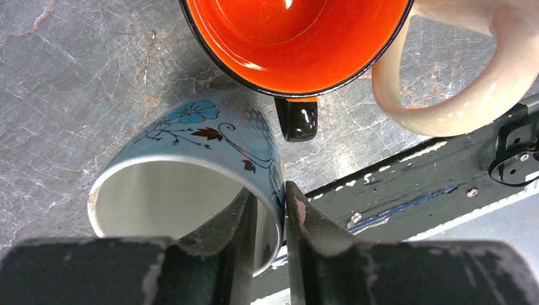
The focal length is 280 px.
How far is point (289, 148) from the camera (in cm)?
22.9
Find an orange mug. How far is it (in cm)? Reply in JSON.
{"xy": [294, 47], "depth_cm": 16.6}
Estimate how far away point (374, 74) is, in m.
0.124
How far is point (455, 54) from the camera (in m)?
0.210
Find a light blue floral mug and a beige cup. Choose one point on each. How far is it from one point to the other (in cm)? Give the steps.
Light blue floral mug: pixel (203, 154), depth ≈ 10.5 cm
Beige cup: pixel (504, 19), depth ≈ 8.3 cm
Offset across the image ≈ 10.6 cm
Depth offset = 10.5 − 8.3 = 2.2 cm
Straight-line distance = √(offset across the image² + depth offset²) = √(10.6² + 2.2²) = 10.8 cm
